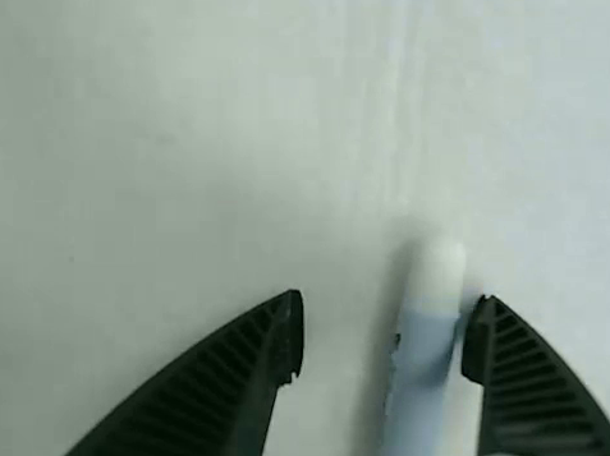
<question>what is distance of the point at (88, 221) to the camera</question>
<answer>0.148 metres</answer>
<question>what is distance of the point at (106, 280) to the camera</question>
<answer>0.149 metres</answer>
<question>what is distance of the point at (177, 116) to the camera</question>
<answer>0.145 metres</answer>
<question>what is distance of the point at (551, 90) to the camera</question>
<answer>0.145 metres</answer>
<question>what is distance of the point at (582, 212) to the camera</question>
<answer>0.147 metres</answer>
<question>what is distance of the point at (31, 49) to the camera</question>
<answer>0.145 metres</answer>
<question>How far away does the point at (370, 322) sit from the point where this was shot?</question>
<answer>0.151 metres</answer>
